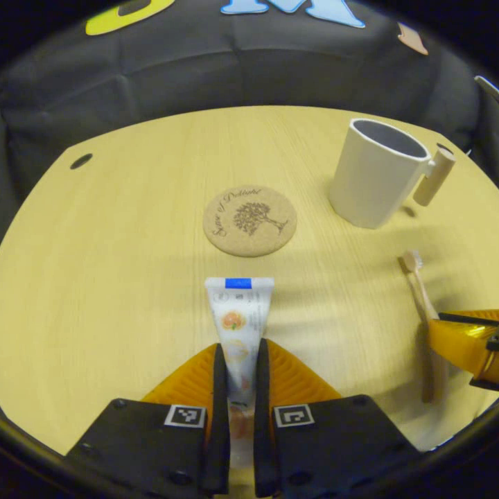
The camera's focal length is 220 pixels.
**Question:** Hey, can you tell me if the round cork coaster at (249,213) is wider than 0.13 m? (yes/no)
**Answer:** No

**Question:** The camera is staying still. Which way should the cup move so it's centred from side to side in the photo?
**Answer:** Left

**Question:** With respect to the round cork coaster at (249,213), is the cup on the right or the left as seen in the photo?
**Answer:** Right

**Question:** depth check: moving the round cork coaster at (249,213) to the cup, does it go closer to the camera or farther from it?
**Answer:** Closer

